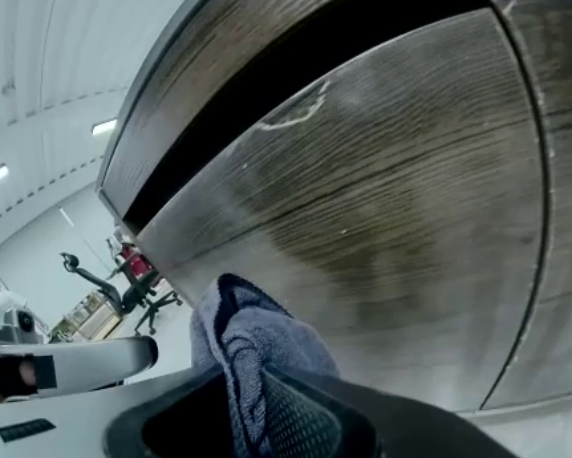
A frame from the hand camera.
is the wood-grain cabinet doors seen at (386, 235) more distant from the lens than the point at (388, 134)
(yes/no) Yes.
